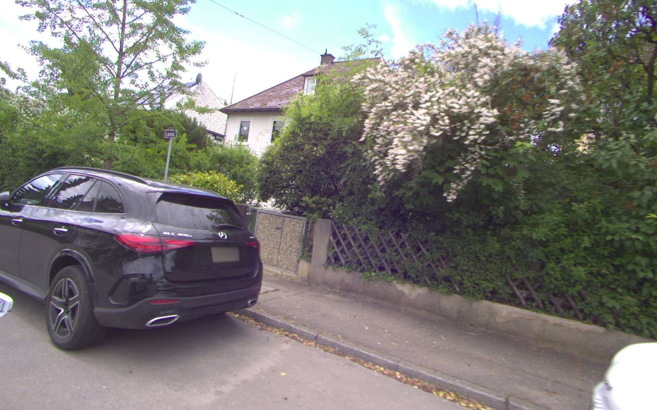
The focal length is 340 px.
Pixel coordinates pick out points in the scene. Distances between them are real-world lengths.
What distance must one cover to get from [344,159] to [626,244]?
4.50 m

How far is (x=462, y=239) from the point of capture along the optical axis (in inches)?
202

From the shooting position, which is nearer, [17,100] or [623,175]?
[623,175]

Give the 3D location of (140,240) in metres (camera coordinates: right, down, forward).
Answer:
(-1.64, 0.22, 2.93)

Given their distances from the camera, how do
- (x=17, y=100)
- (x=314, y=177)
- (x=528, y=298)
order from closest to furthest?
1. (x=528, y=298)
2. (x=314, y=177)
3. (x=17, y=100)

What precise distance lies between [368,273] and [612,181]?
12.0 ft

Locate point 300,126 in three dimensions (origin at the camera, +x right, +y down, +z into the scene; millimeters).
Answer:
(-583, -1663, 6623)

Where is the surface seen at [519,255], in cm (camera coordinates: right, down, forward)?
(265, 56, 472)

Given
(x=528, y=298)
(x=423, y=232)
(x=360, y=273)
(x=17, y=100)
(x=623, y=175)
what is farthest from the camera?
(x=17, y=100)

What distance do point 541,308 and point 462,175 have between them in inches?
82.2

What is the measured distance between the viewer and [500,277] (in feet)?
15.6

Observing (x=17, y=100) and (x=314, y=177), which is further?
(x=17, y=100)

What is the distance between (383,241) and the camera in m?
5.72

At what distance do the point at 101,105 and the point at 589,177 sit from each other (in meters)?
11.8

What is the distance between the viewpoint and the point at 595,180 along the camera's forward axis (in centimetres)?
478

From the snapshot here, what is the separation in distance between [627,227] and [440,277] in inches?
90.0

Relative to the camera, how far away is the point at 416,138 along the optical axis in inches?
142

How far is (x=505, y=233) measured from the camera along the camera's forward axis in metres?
4.67

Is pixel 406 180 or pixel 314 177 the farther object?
pixel 314 177

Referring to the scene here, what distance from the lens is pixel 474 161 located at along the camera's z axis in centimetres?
428

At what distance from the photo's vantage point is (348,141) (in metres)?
5.91

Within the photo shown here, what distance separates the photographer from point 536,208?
15.0 ft

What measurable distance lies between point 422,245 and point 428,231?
24 cm
